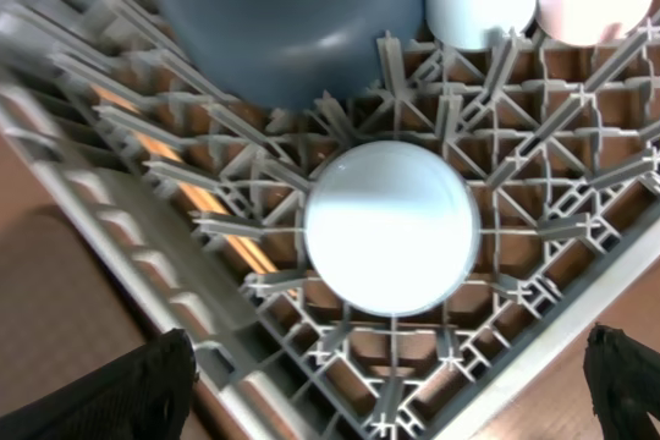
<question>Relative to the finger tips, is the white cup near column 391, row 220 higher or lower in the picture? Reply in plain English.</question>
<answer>In the picture, the white cup near column 391, row 220 appears higher than the finger tips.</answer>
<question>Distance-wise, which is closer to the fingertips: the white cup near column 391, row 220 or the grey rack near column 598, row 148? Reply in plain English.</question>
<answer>Given the white cup near column 391, row 220 and the grey rack, the closer one to the gripper is the white cup.</answer>
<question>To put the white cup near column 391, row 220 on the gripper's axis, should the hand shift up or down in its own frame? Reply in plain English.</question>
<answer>For pointing at the white cup near column 391, row 220, the required vertical shift in the gripper's own frame is down.</answer>
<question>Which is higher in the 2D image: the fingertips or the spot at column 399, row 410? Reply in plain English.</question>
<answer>In the 2D image, the fingertips appear higher than the spot at column 399, row 410.</answer>
